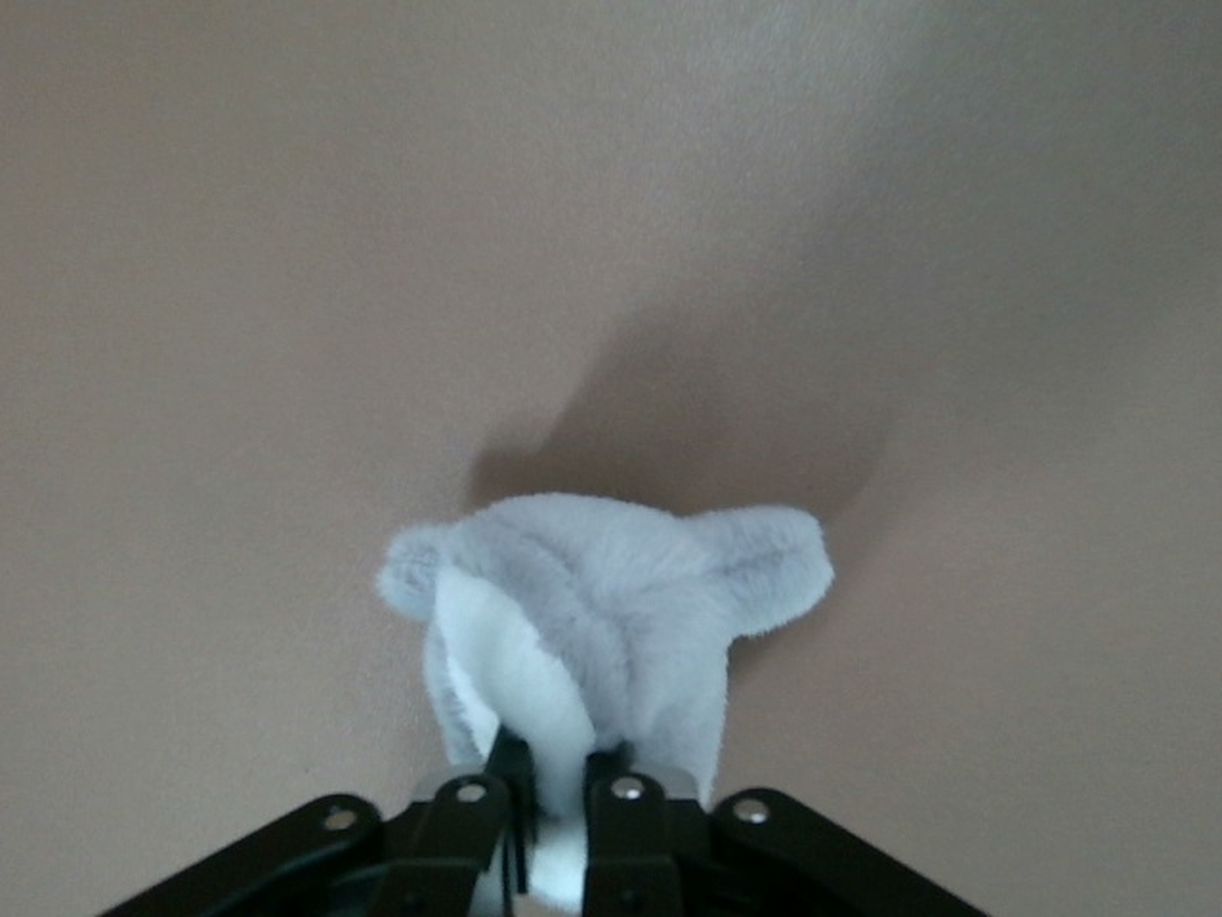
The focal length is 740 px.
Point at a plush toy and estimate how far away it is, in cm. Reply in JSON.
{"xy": [583, 616], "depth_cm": 14.5}
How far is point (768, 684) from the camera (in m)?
0.214
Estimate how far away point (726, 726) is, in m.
0.218
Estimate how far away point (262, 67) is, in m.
0.194
